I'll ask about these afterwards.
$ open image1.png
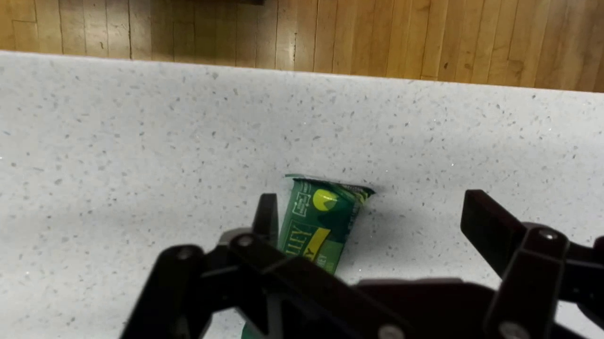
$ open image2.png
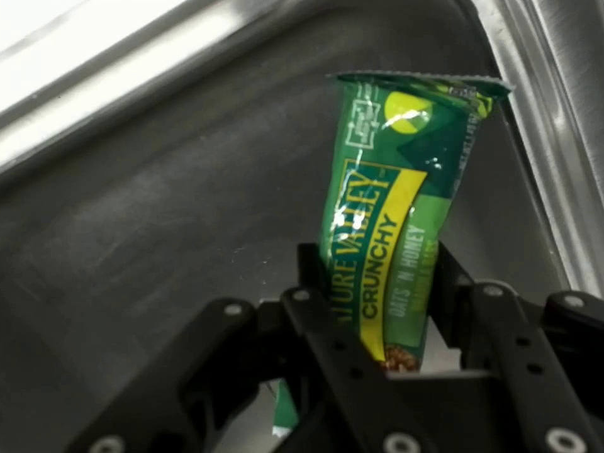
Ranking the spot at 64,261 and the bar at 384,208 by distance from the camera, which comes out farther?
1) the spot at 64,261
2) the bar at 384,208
1) the spot at 64,261
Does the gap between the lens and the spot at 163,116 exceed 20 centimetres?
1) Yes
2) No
1) Yes
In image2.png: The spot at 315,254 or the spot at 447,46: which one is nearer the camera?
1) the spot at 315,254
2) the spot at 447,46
1) the spot at 315,254
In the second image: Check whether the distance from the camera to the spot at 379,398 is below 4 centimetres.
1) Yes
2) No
2) No
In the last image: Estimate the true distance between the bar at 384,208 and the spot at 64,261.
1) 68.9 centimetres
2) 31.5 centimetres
2) 31.5 centimetres
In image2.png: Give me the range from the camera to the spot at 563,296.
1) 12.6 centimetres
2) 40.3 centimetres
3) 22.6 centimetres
1) 12.6 centimetres
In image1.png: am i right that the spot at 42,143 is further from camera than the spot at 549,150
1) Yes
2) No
2) No
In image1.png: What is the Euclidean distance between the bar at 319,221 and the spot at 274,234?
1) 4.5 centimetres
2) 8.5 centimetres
2) 8.5 centimetres
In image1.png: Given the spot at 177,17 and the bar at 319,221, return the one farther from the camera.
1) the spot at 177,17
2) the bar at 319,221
1) the spot at 177,17
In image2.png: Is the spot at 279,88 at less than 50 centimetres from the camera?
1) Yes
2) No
1) Yes
